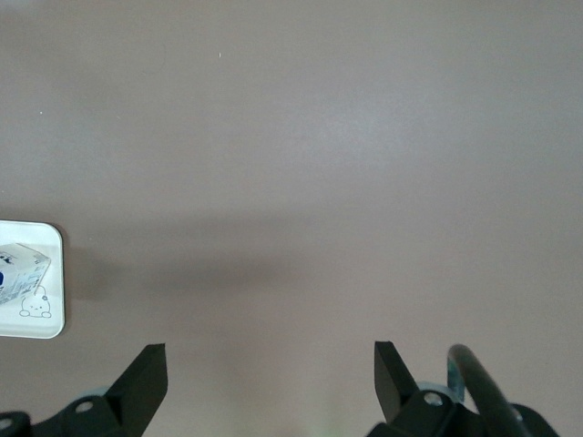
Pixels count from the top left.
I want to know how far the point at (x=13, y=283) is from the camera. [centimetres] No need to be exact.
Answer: The depth is 55 centimetres.
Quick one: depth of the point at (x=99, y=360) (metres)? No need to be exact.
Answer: I'd say 0.66 metres.
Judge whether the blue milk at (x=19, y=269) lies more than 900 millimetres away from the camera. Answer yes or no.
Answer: No.
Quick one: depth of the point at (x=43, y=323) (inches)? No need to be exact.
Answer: The point at (x=43, y=323) sits about 26 inches away.
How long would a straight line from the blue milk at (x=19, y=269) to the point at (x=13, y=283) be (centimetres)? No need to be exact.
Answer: Around 2 centimetres.
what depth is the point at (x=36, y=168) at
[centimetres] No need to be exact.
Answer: I'd say 61 centimetres.
